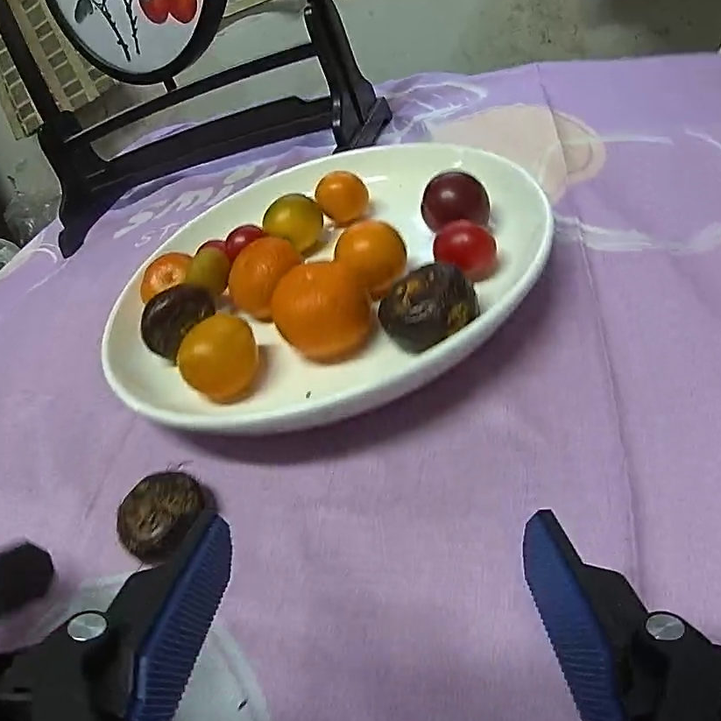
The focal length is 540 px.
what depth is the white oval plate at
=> 191 mm
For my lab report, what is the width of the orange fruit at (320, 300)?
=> 45 mm
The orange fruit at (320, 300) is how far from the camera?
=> 234 mm
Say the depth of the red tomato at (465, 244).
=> 248 mm
